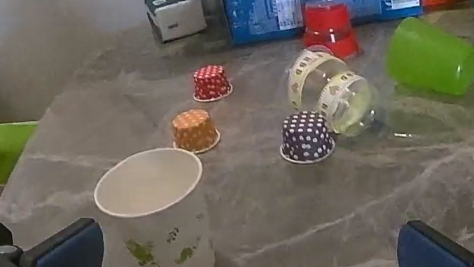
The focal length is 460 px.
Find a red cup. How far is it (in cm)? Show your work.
Location: (327, 17)
Endpoints: (304, 36), (351, 23)
Apparent size = sqrt((351 - 304)**2 + (36 - 23)**2) = 49 px
Real size ~ 6.5 cm
Distance from the camera = focal length * real size / apparent size = 460 * 6.5 / 49 = 61.0 cm
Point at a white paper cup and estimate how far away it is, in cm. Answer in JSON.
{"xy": [164, 216], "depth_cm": 26.4}
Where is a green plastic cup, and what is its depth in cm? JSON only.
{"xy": [431, 59], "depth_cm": 45.3}
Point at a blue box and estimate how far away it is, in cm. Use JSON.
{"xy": [261, 8], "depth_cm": 69.1}
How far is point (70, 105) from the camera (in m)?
0.645
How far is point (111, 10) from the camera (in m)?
0.920
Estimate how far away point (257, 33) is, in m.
0.711
